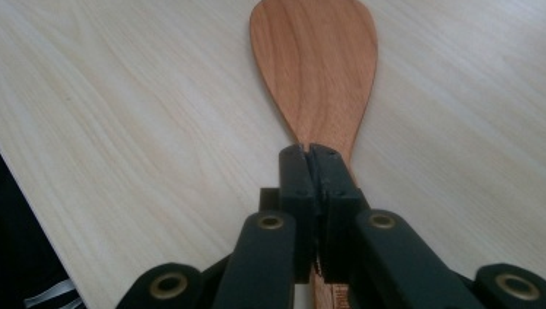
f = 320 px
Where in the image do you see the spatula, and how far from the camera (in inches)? (314, 61), 7.2 inches
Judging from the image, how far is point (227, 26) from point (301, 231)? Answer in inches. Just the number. 6.6
